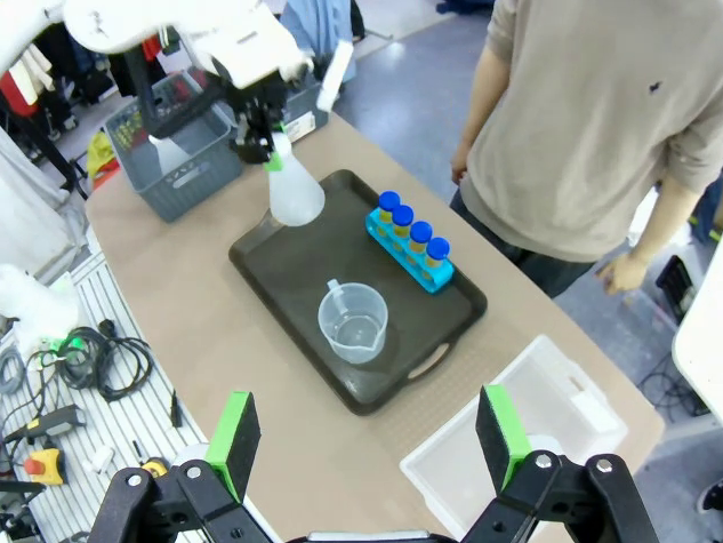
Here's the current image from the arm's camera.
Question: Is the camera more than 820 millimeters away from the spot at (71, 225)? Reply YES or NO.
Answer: YES

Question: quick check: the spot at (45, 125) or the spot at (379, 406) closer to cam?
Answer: the spot at (379, 406)

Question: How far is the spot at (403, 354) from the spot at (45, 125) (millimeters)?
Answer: 2849 millimeters

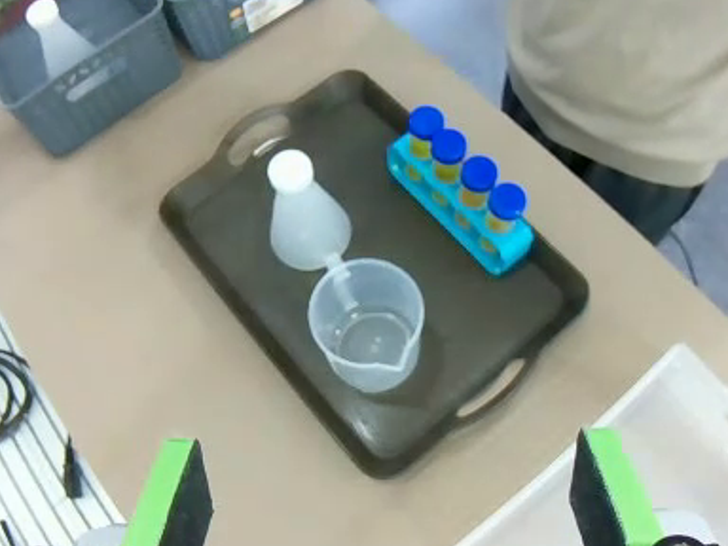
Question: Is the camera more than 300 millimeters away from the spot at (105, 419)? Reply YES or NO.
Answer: YES

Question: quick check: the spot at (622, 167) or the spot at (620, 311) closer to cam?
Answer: the spot at (620, 311)

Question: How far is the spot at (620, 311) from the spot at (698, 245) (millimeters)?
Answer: 1166 millimeters

